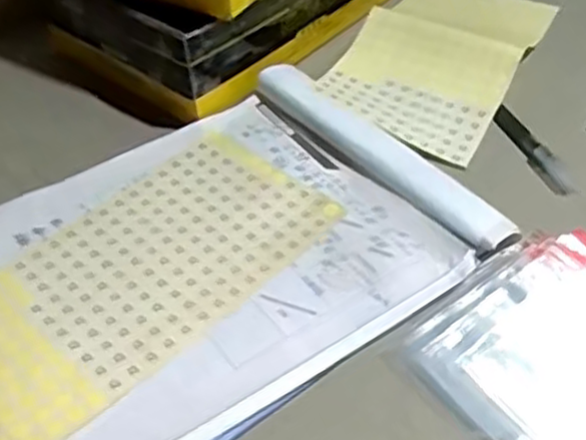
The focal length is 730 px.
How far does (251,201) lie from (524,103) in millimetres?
212

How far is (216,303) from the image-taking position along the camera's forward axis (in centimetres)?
41.4

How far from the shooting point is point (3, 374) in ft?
1.235

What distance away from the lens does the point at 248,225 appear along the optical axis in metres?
0.456

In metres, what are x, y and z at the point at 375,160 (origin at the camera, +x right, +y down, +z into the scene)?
(0.054, -0.039, 0.486)

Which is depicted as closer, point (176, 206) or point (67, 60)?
point (176, 206)

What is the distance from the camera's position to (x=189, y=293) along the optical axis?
1.380 feet

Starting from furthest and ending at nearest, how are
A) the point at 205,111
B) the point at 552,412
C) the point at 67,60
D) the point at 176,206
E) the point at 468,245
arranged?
the point at 67,60
the point at 205,111
the point at 176,206
the point at 468,245
the point at 552,412

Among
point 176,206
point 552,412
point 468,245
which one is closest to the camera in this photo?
point 552,412

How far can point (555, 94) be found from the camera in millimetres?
538

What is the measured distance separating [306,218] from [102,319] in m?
0.136

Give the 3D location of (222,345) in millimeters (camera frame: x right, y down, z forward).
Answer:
(-38, 67, 388)

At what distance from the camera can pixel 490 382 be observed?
0.373 meters

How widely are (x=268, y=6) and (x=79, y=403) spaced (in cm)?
30.4

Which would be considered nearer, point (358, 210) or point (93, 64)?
point (358, 210)

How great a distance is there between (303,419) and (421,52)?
1.023 ft

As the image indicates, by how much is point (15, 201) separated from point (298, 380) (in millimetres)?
221

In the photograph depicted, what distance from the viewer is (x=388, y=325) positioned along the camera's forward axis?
1.311 ft

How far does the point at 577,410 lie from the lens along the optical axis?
363mm

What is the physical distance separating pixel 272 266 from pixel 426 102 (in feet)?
0.619

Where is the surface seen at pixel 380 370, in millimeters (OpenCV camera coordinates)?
(46, 80, 385)

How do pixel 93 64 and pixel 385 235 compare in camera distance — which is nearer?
pixel 385 235

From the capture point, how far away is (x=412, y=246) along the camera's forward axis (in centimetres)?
43.3
